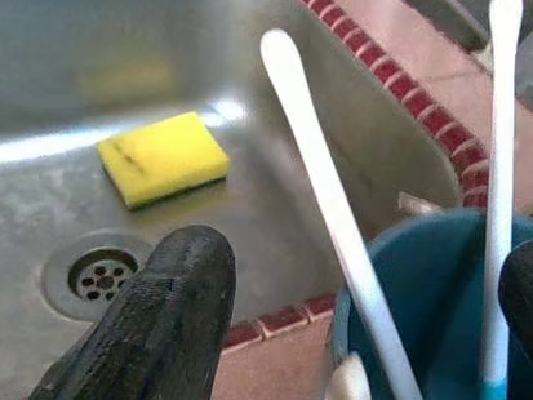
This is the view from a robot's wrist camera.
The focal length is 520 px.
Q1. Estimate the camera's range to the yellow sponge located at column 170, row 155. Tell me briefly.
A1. 449 mm from the camera.

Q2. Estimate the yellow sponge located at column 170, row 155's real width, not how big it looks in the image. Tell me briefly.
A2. Roughly 93 mm.

